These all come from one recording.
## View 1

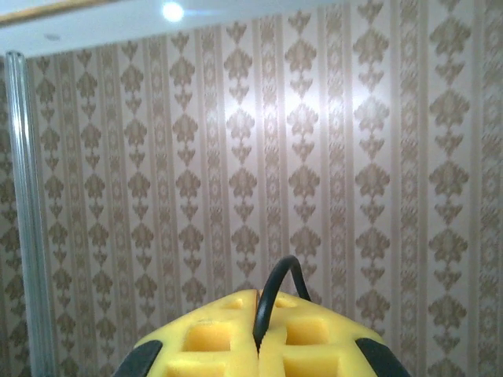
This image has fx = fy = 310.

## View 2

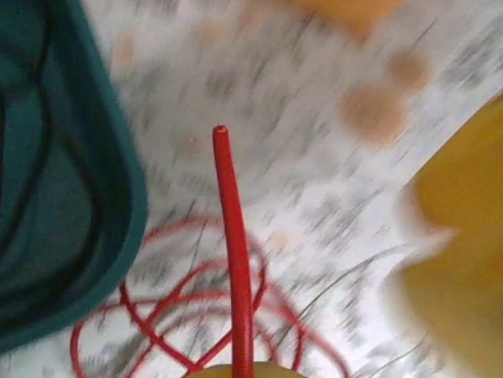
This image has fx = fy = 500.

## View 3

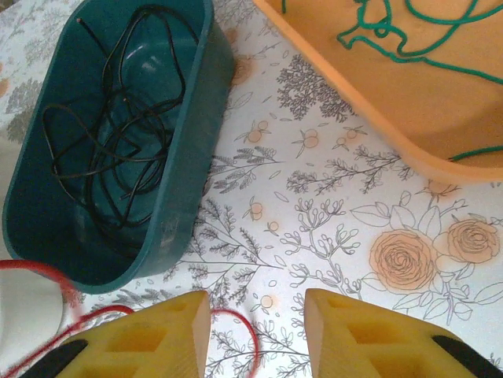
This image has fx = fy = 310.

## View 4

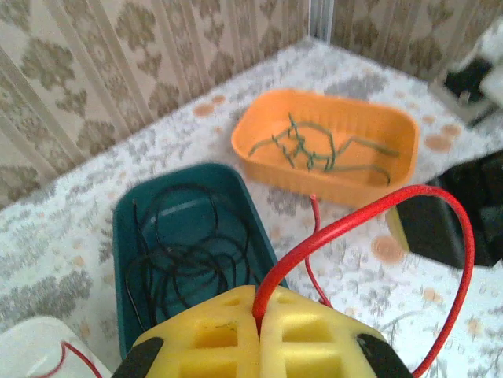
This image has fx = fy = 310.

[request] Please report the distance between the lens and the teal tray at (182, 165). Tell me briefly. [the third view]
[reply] Around 8.2 inches.
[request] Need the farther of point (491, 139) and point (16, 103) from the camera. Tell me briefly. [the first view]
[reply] It's point (16, 103).
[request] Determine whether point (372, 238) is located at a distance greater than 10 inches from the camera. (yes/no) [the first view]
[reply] Yes
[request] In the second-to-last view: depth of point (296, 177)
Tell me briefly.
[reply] Approximately 9.2 inches.
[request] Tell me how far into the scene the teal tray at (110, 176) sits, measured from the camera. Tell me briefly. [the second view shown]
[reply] About 9.0 inches from the camera.
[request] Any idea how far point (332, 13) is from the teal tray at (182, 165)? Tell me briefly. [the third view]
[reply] Approximately 6.8 inches.
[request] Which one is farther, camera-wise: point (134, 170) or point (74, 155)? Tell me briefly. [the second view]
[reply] Point (74, 155).
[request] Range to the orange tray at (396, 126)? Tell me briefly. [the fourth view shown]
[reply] Approximately 17.5 inches.
